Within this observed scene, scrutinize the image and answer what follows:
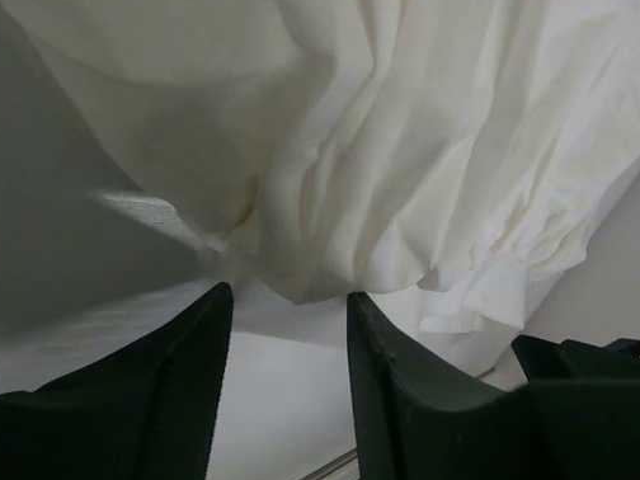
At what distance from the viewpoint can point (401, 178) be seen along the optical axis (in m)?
0.123

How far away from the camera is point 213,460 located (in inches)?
9.25

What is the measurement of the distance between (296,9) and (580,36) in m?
0.116

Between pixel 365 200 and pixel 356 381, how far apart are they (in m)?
0.042

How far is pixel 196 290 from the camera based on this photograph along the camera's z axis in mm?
151

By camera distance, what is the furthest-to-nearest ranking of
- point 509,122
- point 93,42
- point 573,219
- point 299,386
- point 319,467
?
point 319,467, point 299,386, point 573,219, point 509,122, point 93,42

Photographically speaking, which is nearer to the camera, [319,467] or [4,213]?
[4,213]

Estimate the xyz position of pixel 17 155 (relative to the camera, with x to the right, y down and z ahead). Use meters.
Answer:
(-0.056, -0.016, 0.090)

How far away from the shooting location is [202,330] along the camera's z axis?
0.360 feet

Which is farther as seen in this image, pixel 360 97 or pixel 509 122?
pixel 509 122

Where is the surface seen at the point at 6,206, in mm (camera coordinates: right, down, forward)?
(-61, -7, 95)

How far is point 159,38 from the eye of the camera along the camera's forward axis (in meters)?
0.082

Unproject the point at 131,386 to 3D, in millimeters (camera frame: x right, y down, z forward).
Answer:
(-28, 22, 73)

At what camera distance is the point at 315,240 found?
123 mm

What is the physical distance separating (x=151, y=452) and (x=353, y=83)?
0.076 m

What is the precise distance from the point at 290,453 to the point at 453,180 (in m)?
0.239

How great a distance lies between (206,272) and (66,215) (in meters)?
0.052

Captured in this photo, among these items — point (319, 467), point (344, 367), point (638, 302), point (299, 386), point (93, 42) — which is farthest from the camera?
point (638, 302)

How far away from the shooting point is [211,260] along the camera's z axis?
0.486ft

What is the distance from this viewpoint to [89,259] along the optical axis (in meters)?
0.116

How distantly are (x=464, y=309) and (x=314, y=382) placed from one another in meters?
0.088

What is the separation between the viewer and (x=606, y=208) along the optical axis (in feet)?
2.135

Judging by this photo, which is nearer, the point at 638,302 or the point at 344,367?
the point at 344,367
